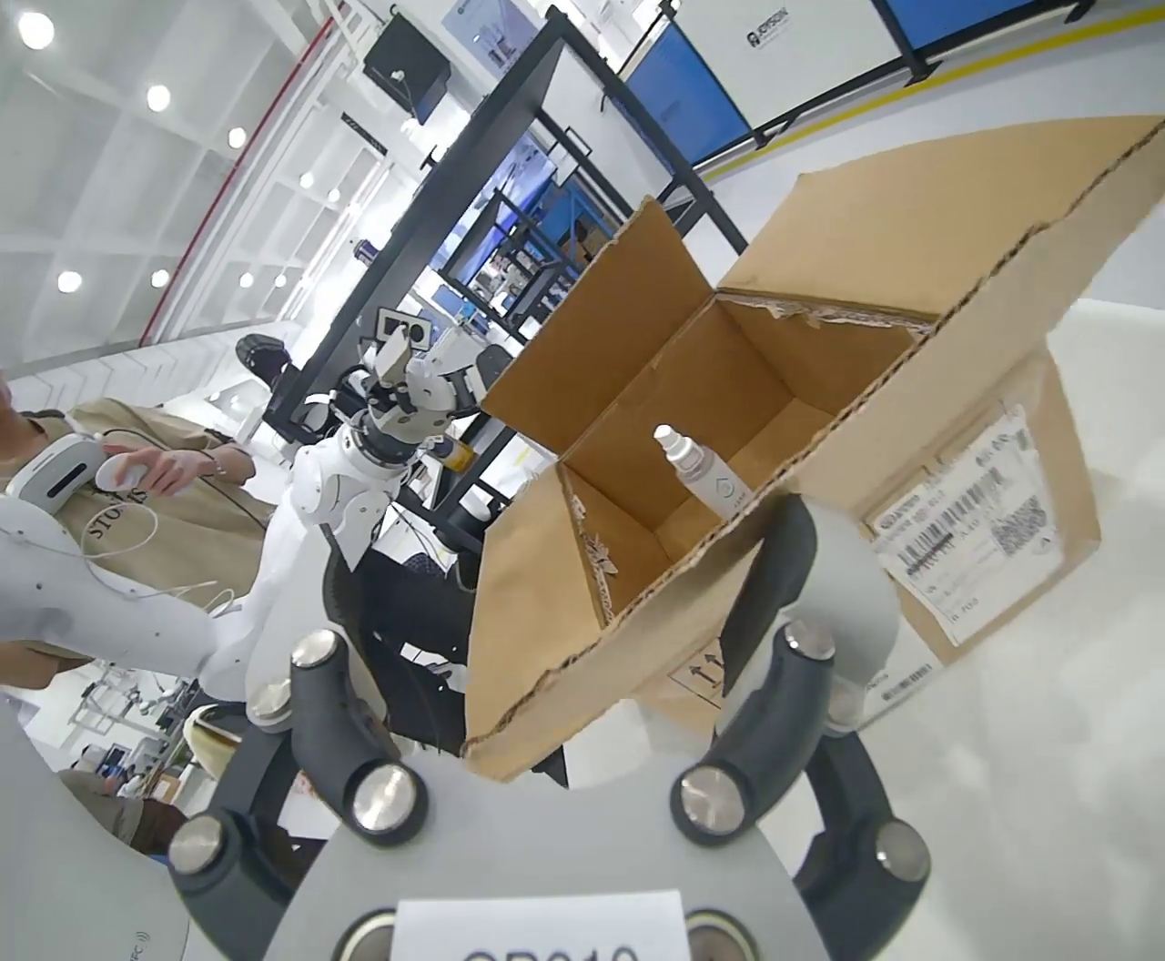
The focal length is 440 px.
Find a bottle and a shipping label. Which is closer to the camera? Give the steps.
Bottle: pixel (695, 475), depth ≈ 38.4 cm
Shipping label: pixel (976, 537), depth ≈ 20.5 cm
Depths: 20.5 < 38.4
Closer: shipping label
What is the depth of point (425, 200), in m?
0.677
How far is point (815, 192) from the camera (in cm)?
34.9
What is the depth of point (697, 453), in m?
0.376
